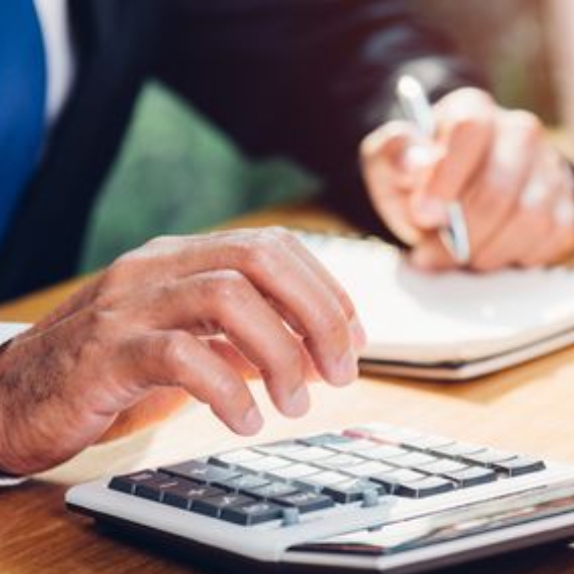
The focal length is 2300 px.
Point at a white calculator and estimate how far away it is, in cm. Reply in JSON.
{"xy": [368, 504], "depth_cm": 73.4}
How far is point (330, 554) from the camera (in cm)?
69.5
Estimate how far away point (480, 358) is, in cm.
91.2
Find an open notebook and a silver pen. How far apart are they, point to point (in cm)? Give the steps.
Open notebook: pixel (469, 312), depth ~ 95.7 cm
Silver pen: pixel (429, 132), depth ~ 108.6 cm
Offset across the image ~ 8.8 cm
Depth offset = 108.6 - 95.7 = 12.9 cm
Straight-line distance = sqrt(offset across the image**2 + depth offset**2) = sqrt(8.8**2 + 12.9**2) = 15.6 cm
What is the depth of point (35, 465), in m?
0.823
